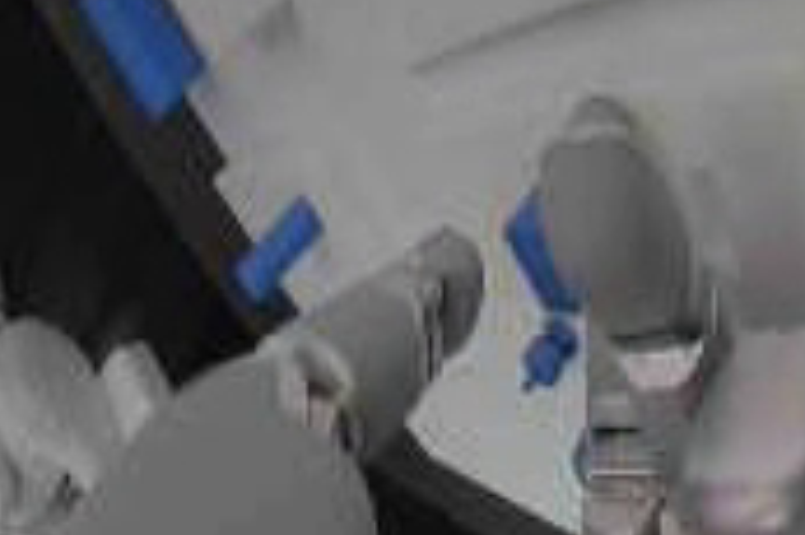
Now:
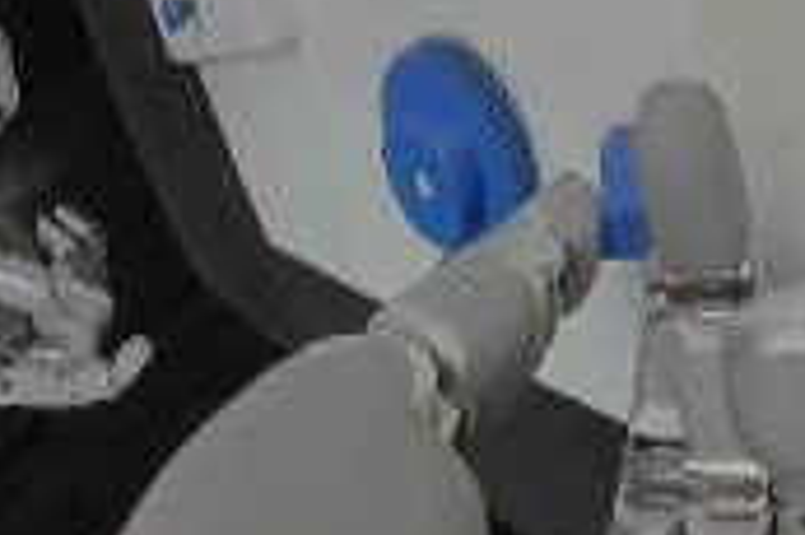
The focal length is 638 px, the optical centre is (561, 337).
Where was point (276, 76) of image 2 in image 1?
[444, 375]
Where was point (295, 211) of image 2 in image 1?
[466, 450]
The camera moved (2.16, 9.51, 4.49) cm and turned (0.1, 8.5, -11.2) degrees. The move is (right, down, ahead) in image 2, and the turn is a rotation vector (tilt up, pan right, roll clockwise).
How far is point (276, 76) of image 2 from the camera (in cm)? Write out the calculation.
In image 1: (444, 375)
Lens distortion: too large to triangulate
Depth by eye: about 26.6 cm
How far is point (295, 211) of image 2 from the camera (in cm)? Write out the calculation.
In image 1: (466, 450)
Lens distortion: too large to triangulate
Depth by eye: about 33.5 cm
